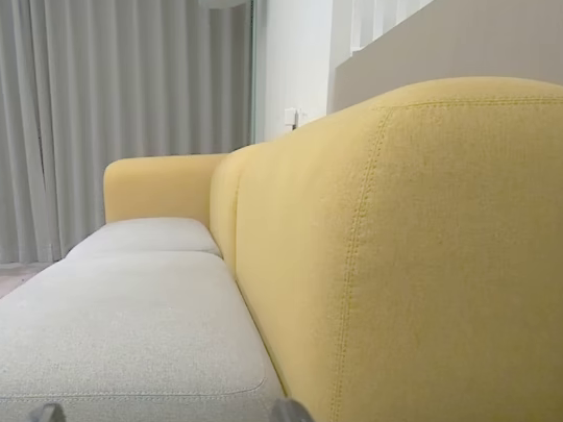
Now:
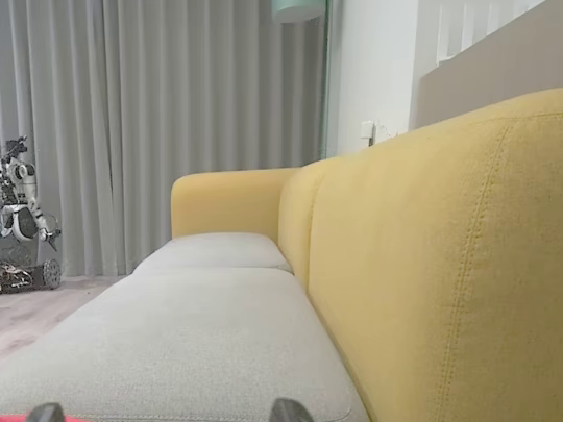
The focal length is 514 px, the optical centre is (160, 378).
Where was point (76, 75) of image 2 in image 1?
[2, 55]
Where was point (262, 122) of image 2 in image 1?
[192, 108]
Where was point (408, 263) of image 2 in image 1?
[308, 242]
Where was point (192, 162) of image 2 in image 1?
[124, 145]
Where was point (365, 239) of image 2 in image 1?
[277, 221]
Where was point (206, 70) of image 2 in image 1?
[136, 54]
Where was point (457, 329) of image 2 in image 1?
[349, 301]
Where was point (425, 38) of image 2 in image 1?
[340, 27]
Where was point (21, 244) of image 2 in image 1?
out of view
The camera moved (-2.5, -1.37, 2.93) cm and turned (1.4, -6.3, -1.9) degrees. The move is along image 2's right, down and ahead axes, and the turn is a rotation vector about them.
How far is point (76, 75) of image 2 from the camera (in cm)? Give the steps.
Match in image 1: (2, 55)
Lens distortion: small
Without the rotation = (2, 55) rotated by (-1.4, 6.3, 1.9) degrees = (74, 76)
Disparity in x = 74 - 76 = -2 px, too small to triangulate
Depth ~ 347.0 cm
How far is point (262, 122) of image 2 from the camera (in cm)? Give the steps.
Match in image 1: (192, 108)
Lens distortion: small
Without the rotation = (192, 108) rotated by (-1.4, 6.3, 1.9) degrees = (257, 122)
Disparity in x = 257 - 262 = -5 px, too small to triangulate
Depth ~ 339.0 cm
